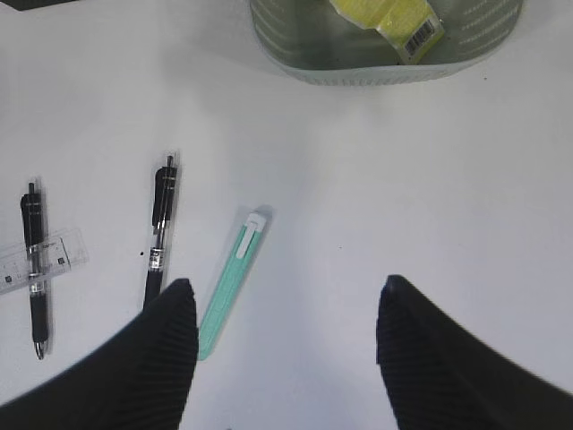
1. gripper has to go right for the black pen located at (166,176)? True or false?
false
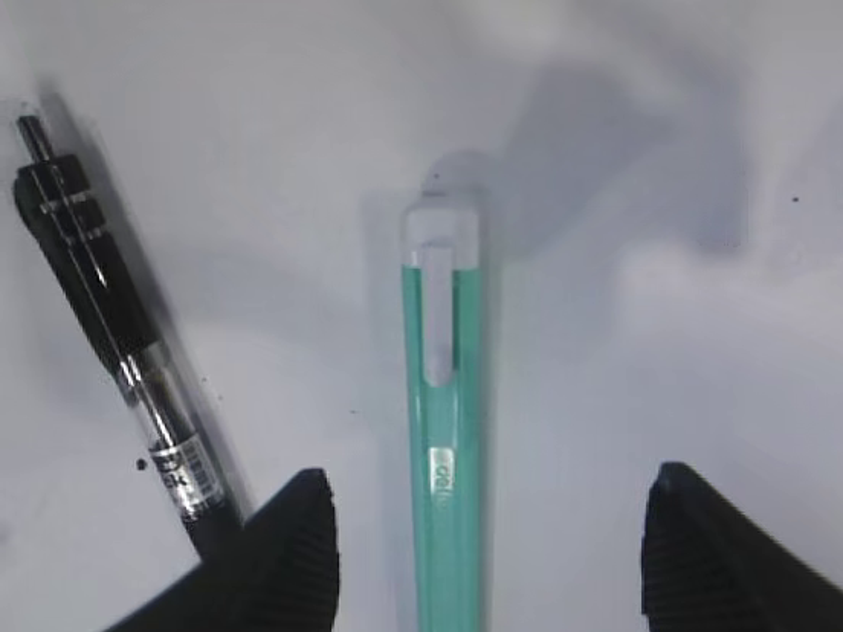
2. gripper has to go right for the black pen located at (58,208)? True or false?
false
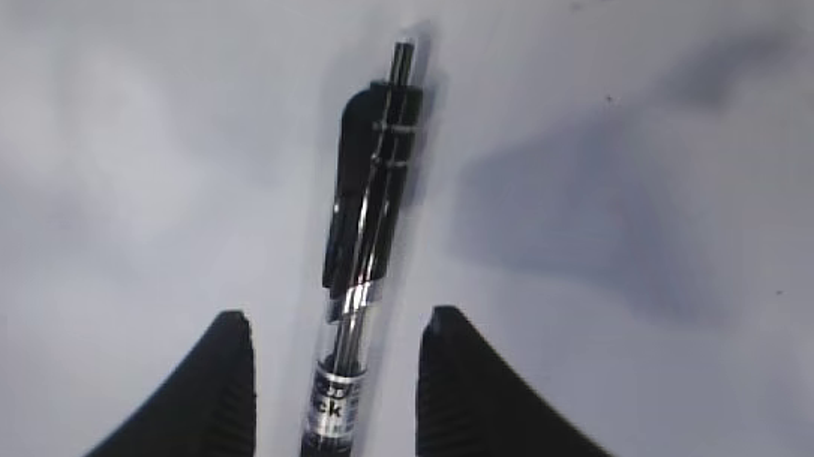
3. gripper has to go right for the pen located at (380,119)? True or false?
true
